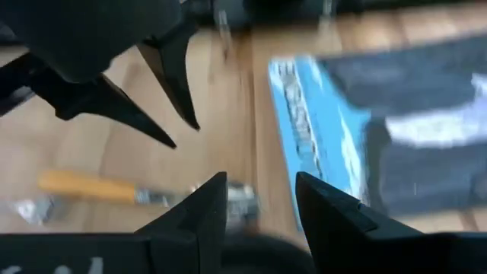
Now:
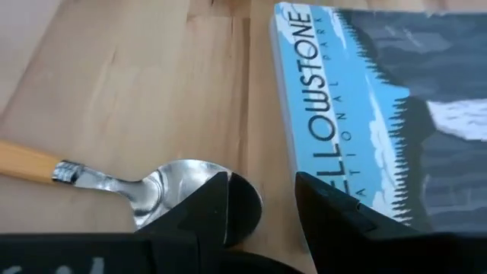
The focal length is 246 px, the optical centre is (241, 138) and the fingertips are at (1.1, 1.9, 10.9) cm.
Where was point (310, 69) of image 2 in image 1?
[296, 107]
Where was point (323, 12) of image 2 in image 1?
[304, 63]
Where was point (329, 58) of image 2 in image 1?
[309, 97]
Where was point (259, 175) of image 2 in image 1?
[266, 186]
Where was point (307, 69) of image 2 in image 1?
[293, 108]
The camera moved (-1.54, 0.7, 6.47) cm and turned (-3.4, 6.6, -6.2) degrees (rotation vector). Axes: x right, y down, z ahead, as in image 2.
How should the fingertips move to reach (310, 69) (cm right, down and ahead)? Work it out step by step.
Same point in image 1: (296, 107)
Lens distortion: small
With the camera's turn undone = (296, 107) rotated by (3.4, -6.6, 6.2) degrees = (271, 97)
Disparity in x = 271 - 310 = -39 px
Pixels from centre = 271 - 241 = 30 px
Depth = (focal length × move right - pixels from centre × move ahead) / disparity = (246 × (-1.54) - 30 × 6.47) / (-39) = (-378.84 - 194.1) / (-39) = -572.94 / (-39) = 14.7 cm
Right of the camera = (x - centre x) × depth / focal length = (310 - 241) × 14.7 / 246 = 4.1 cm
Down from the camera = (y - centre y) × depth / focal length = (69 - 138) × 14.7 / 246 = -4.1 cm
Offset = (right, down, depth) - fingertips = (4.1, -4.1, 14.7) - (1.1, 1.9, 10.9) = (3.0, -6.0, 3.8) cm
Between the fingers? no
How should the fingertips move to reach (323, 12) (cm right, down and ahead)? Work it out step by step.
Same point in image 1: (304, 63)
Lens distortion: small
With the camera's turn undone = (304, 63) rotated by (3.4, -6.6, 6.2) degrees = (284, 55)
Disparity in y = 55 - 12 = 43 px
Pixels from centre = 55 - 138 = -83 px
Depth = (focal length × move down - pixels from centre × move ahead) / disparity = (246 × 0.7 - (-83) × 6.47) / 43 = (172.2 - (-537.01)) / 43 = 709.21 / 43 = 16.5 cm
Right of the camera = (x - centre x) × depth / focal length = (323 - 241) × 16.5 / 246 = 5.5 cm
Down from the camera = (y - centre y) × depth / focal length = (12 - 138) × 16.5 / 246 = -8.5 cm
Offset = (right, down, depth) - fingertips = (5.5, -8.5, 16.5) - (1.1, 1.9, 10.9) = (4.4, -10.4, 5.6) cm
Between the fingers? no
